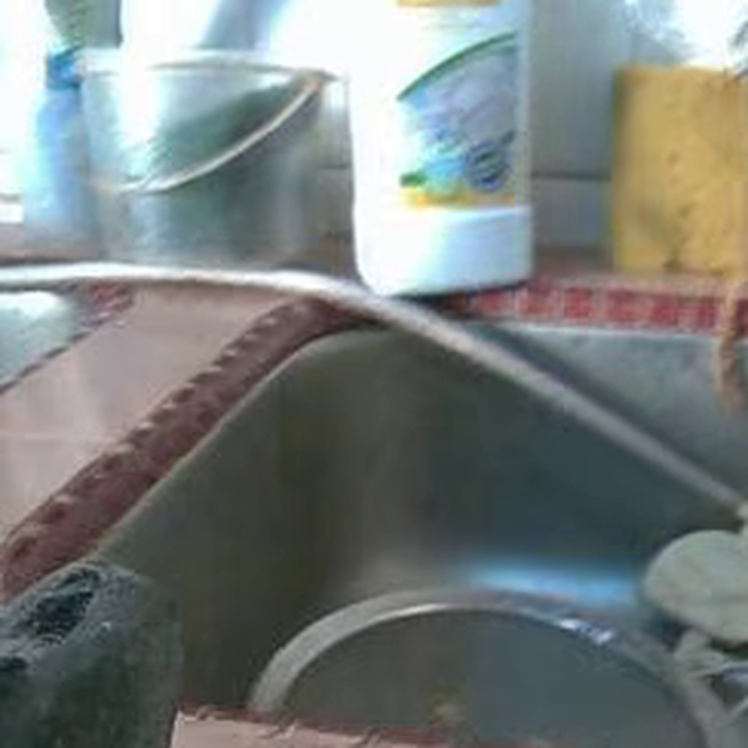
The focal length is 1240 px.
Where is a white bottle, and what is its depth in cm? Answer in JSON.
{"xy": [439, 114], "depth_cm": 50.4}
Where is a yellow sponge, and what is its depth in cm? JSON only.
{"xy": [685, 121], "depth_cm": 53.9}
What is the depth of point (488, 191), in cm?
52.5
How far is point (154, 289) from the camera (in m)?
0.556
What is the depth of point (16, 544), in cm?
34.8
